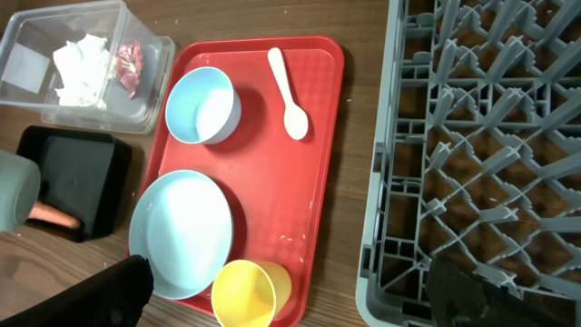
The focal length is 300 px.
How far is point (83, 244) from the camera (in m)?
0.511
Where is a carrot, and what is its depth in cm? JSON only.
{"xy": [43, 213], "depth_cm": 51.0}
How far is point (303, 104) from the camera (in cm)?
42.1
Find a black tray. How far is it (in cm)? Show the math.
Location: (82, 159)
Opposite edges: (54, 234), (79, 131)
Apparent size = √((79 − 54)² + (234 − 131)²) = 106 px
Real size ≈ 19.3 cm
Depth = focal length × real size / apparent size = 300 × 19.3 / 106 = 54.6 cm
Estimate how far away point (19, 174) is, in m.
0.379
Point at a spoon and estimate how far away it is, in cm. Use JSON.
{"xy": [295, 114], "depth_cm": 41.3}
